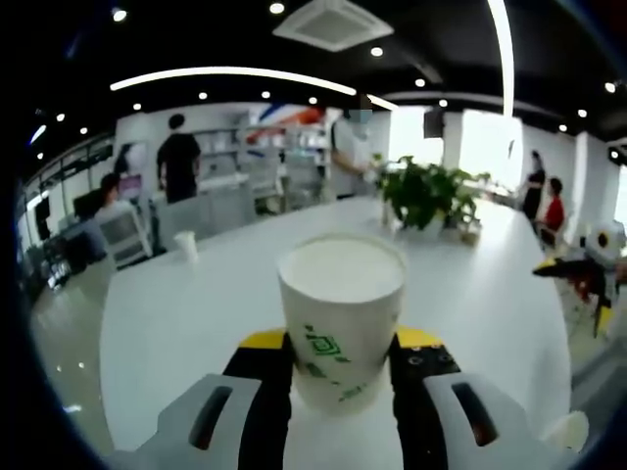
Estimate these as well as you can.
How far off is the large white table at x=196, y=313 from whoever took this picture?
Roughly 365 mm
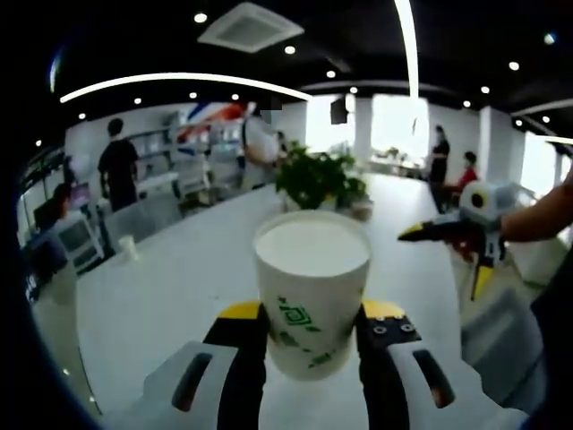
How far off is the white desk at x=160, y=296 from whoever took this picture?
Roughly 385 mm
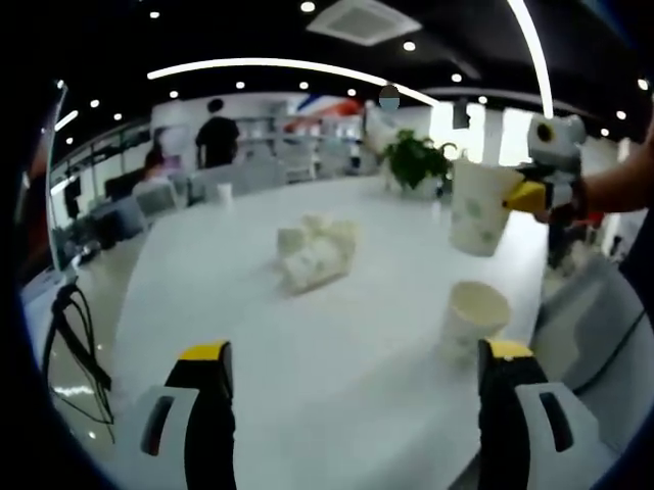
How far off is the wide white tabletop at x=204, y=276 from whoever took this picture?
Roughly 365 mm
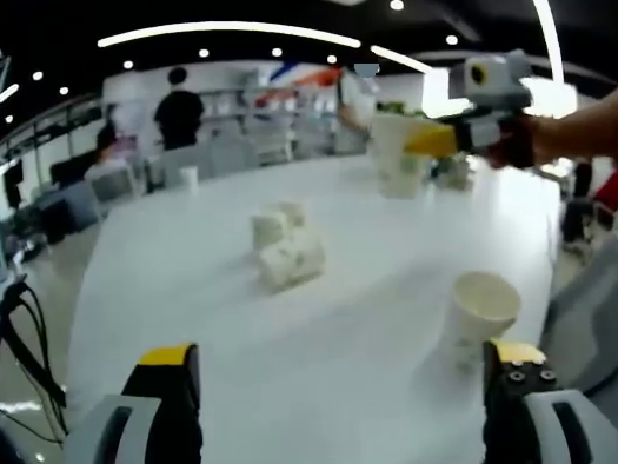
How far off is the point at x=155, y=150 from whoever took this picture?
Roughly 2615 mm
